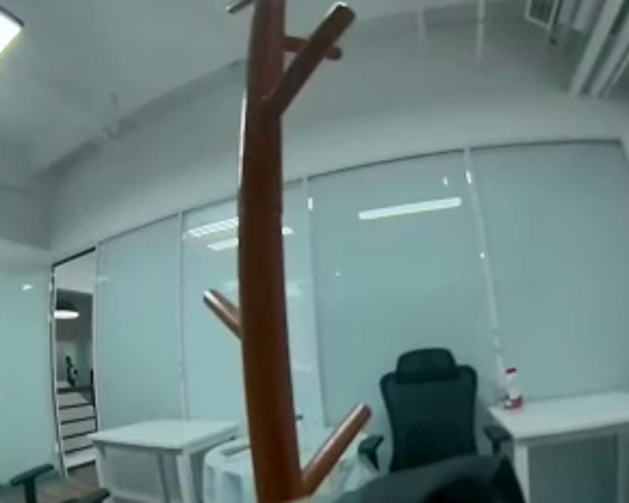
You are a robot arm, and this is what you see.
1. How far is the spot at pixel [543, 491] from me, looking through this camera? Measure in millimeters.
Roughly 1274mm.
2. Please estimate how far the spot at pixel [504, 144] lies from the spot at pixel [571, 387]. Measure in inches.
They're about 65.1in apart.
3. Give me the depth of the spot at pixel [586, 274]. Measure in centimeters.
It's 162.3cm away.
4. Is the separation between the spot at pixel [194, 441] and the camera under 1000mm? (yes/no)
no
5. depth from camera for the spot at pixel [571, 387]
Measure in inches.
The camera is 57.1in from the spot at pixel [571, 387].
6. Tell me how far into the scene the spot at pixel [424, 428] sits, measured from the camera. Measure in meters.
1.461m.
